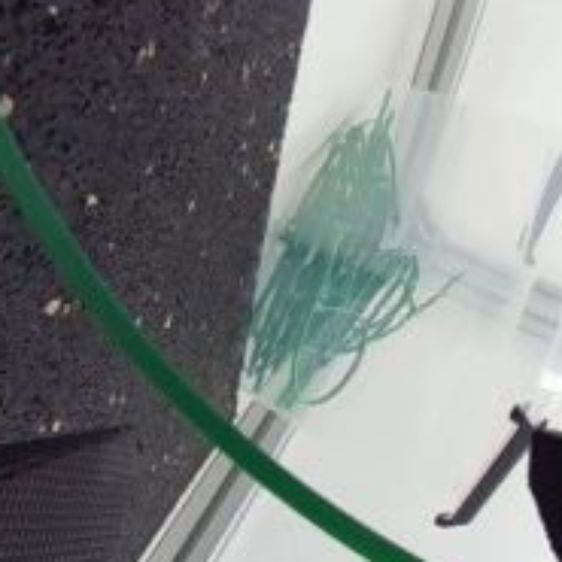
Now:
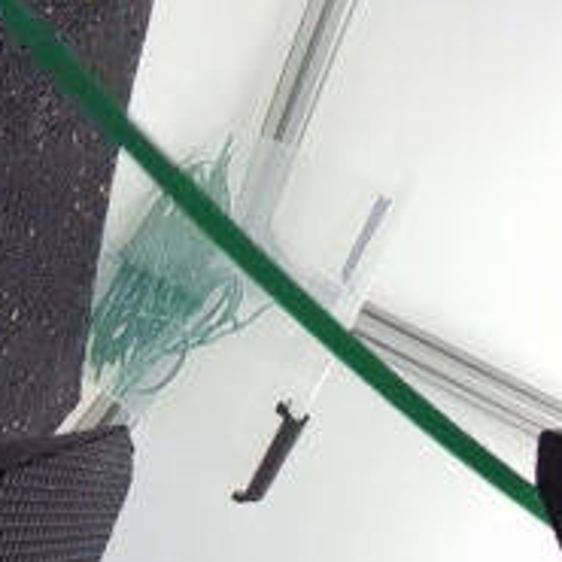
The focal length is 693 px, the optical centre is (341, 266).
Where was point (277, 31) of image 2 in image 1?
out of view
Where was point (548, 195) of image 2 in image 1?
out of view
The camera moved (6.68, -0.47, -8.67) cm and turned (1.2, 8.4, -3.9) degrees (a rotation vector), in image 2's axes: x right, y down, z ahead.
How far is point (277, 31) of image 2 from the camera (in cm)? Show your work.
Match in image 1: out of view, so can't triangulate
Depth by eye: about 61.4 cm
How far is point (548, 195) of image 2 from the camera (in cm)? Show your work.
Match in image 1: out of view, so can't triangulate
Depth by eye: about 73.5 cm
